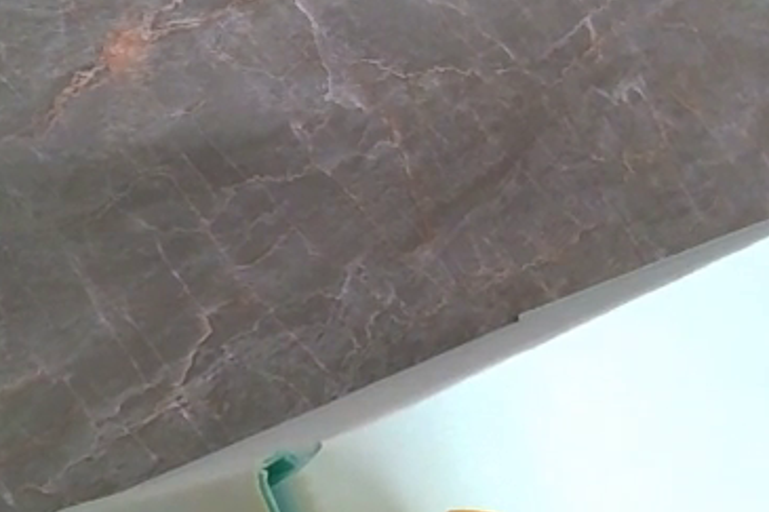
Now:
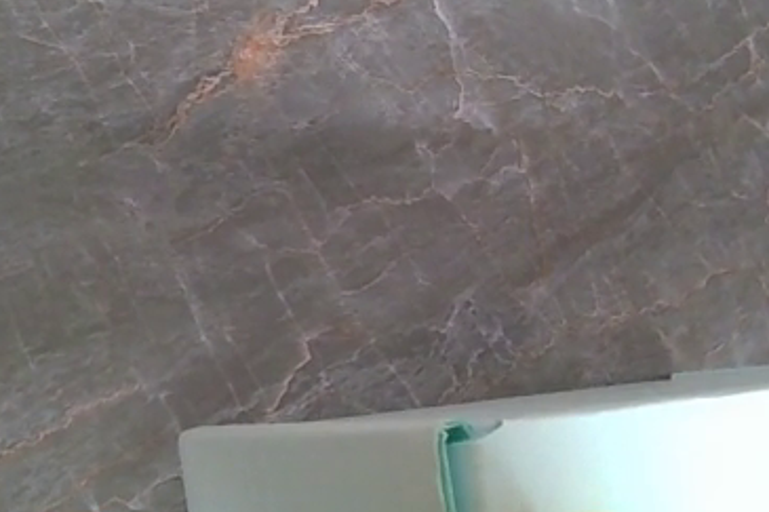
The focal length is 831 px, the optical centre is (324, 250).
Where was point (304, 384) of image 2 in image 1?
[208, 357]
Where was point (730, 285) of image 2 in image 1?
[600, 239]
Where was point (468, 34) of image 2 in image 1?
[329, 24]
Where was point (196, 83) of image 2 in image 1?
[71, 77]
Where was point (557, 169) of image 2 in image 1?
[428, 142]
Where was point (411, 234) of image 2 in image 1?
[297, 209]
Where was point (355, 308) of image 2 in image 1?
[250, 281]
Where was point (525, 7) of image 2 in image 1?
out of view
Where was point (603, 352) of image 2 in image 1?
[493, 307]
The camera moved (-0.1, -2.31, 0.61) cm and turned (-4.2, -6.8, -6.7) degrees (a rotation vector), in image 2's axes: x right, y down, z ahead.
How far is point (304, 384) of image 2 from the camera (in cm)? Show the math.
Same point in image 1: (208, 357)
Lens distortion: small
With the camera's turn undone = (208, 357) rotated by (4.2, 6.8, 6.7) degrees = (300, 287)
Shift in y = 287 - 384 = -97 px
Pixels from centre = 287 - 250 = 37 px
Depth = (focal length · move down - pixels from centre · move ahead) / shift = (831 · (-2.31) - 37 · 0.61) / (-97) = (-1919.61 - 22.57) / (-97) = -1942.18 / (-97) = 20.0 cm
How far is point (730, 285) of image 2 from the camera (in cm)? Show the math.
Same point in image 1: (600, 239)
Lens distortion: small
With the camera's turn undone = (600, 239) rotated by (4.2, 6.8, 6.7) degrees = (718, 216)
Shift in y = 216 - 285 = -69 px
Pixels from centre = 216 - 250 = -34 px
Depth = (focal length · move down - pixels from centre · move ahead) / shift = (831 · (-2.31) - (-34) · 0.61) / (-69) = (-1919.61 - (-20.74)) / (-69) = -1898.87 / (-69) = 27.5 cm
